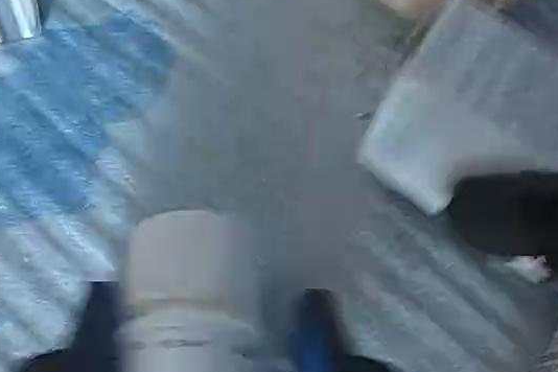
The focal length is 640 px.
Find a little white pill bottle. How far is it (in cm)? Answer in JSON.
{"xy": [193, 355], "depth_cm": 10.1}
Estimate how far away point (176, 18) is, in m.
0.16
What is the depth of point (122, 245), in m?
0.13
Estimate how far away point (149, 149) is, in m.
0.14
